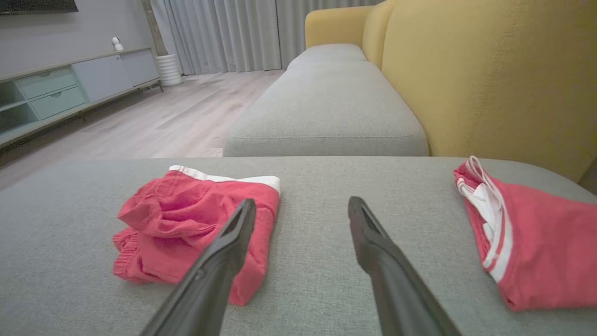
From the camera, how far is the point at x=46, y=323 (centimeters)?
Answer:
roughly 19.6 cm
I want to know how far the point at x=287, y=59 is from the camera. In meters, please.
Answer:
roughly 3.513 m
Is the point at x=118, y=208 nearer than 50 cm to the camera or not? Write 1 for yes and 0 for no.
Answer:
1
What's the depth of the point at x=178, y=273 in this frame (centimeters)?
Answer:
roughly 19.4 cm
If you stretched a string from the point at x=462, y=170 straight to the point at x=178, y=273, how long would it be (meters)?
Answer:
roughly 0.352 m
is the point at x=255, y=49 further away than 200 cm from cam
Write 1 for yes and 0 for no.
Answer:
1
